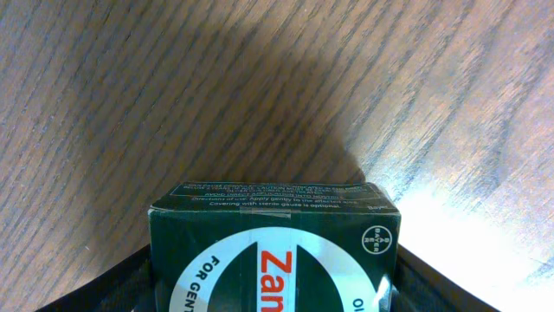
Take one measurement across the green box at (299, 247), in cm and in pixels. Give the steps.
Actual size: about 6.0 cm
Edge pixels: (151, 247), (396, 247)
Size in the image = 396 - 151 = 245 px
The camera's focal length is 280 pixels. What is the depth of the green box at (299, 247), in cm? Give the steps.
Distance from the camera = focal length * actual size / size in the image = 280 * 6.0 / 245 = 6.9 cm
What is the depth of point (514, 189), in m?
0.09
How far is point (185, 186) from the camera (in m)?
0.09
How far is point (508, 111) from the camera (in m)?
0.09
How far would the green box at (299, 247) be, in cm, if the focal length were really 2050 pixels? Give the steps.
Distance from the camera = focal length * actual size / size in the image = 2050 * 6.0 / 245 = 50.2 cm
